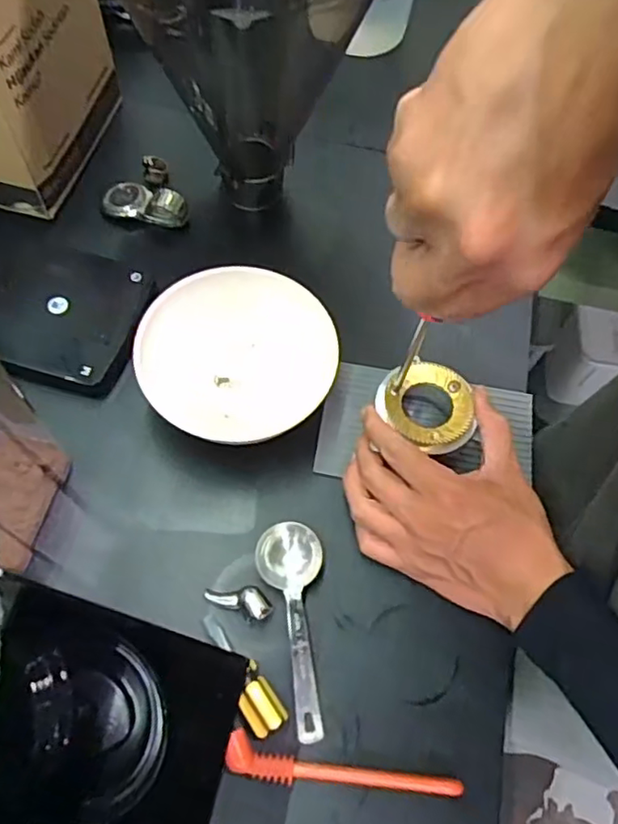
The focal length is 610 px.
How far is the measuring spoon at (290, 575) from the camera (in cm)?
40.1
